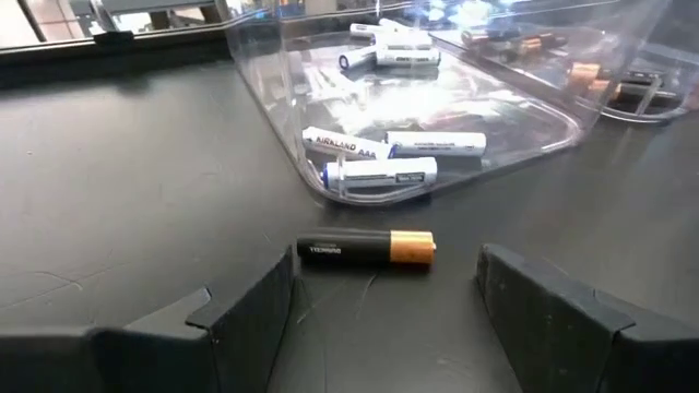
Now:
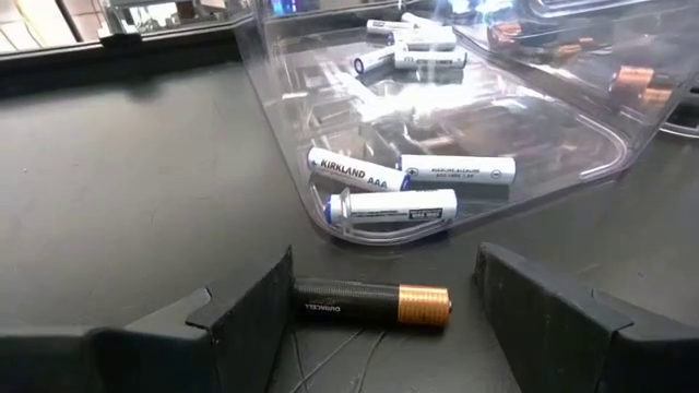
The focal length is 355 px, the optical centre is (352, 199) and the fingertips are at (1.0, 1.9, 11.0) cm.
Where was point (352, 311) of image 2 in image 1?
[350, 254]
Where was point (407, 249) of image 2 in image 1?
[395, 209]
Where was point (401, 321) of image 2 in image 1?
[393, 260]
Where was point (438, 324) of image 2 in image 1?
[425, 261]
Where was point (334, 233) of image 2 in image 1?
[331, 196]
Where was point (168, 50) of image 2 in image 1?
[157, 49]
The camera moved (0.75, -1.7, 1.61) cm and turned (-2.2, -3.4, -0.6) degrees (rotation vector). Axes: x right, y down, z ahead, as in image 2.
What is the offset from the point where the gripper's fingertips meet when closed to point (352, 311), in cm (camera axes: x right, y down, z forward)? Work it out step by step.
In image 1: (350, 254)
Lens distortion: small
With the camera's turn undone = (350, 254) rotated by (2.2, 3.4, 0.6) degrees = (371, 240)
Parallax in y = 240 - 311 = -71 px
Pixels from centre = 240 - 199 = 41 px
Depth = (focal length * move down - pixels from centre * move ahead) / parallax = (355 * (-1.7) - 41 * 1.61) / (-71) = (-603.5 - 66.01) / (-71) = -669.51 / (-71) = 9.4 cm
Right of the camera = (x - centre x) * depth / focal length = (352 - 352) * 9.4 / 355 = 0.0 cm
Down from the camera = (y - centre y) * depth / focal length = (311 - 199) * 9.4 / 355 = 3.0 cm
Offset = (right, down, depth) - fingertips = (0.0, 3.0, 9.4) - (1.0, 1.9, 11.0) = (-1.0, 1.1, -1.6) cm
Would closing now pinch that exact spot? yes
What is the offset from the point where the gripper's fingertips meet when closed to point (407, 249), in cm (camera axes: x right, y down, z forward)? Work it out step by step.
In image 1: (395, 209)
Lens distortion: small
With the camera's turn undone = (395, 209) rotated by (2.2, 3.4, 0.6) degrees = (417, 196)
Parallax in y = 196 - 249 = -53 px
Pixels from centre = 196 - 199 = -3 px
Depth = (focal length * move down - pixels from centre * move ahead) / parallax = (355 * (-1.7) - (-3) * 1.61) / (-53) = (-603.5 - (-4.83)) / (-53) = -598.67 / (-53) = 11.3 cm
Right of the camera = (x - centre x) * depth / focal length = (407 - 352) * 11.3 / 355 = 1.8 cm
Down from the camera = (y - centre y) * depth / focal length = (249 - 199) * 11.3 / 355 = 1.6 cm
Offset = (right, down, depth) - fingertips = (1.8, 1.6, 11.3) - (1.0, 1.9, 11.0) = (0.8, -0.3, 0.3) cm
Would closing now pinch that exact spot? yes
